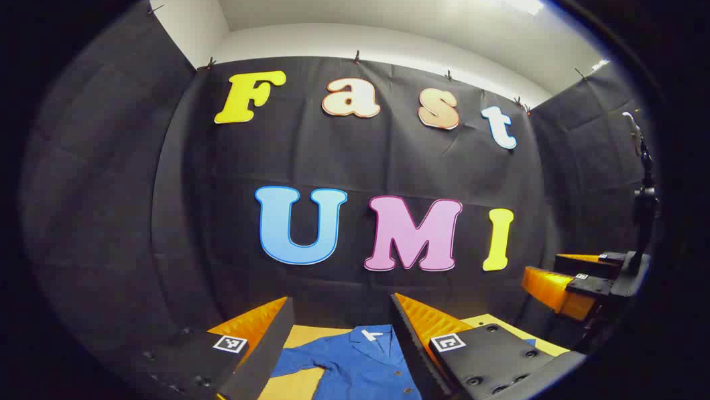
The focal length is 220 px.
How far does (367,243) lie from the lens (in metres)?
0.749

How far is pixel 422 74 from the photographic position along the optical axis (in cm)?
82.8

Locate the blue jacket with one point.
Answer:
(367, 382)

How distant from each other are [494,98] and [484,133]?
30.0 cm

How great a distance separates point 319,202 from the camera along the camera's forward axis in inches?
29.15

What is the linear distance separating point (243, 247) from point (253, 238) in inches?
2.46

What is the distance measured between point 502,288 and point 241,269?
3.846 feet

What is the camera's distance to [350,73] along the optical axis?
794 millimetres

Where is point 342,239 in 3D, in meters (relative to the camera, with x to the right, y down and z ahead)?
(-0.042, 0.160, 0.742)

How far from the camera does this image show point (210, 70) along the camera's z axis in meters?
0.735

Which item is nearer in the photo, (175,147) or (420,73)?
(175,147)

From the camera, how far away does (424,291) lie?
2.433 feet

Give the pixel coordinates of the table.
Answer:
(293, 395)

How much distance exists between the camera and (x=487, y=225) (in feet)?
2.539

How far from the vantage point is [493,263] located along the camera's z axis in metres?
0.765

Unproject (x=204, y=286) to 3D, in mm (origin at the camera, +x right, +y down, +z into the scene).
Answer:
(-644, 426, 688)

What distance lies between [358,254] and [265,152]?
1.803 ft
